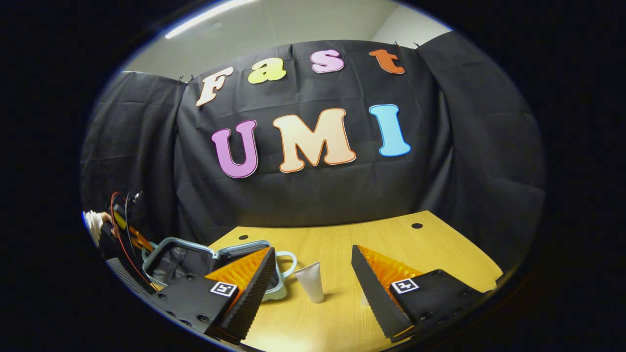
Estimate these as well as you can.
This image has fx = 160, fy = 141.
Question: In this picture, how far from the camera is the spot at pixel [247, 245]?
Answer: 21.0 in

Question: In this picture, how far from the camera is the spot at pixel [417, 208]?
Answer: 28.3 in

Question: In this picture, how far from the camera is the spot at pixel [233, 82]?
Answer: 28.3 in

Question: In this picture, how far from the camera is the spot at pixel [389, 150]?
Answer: 27.2 in

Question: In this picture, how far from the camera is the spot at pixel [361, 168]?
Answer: 28.5 in

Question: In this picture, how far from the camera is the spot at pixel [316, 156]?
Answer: 29.1 in

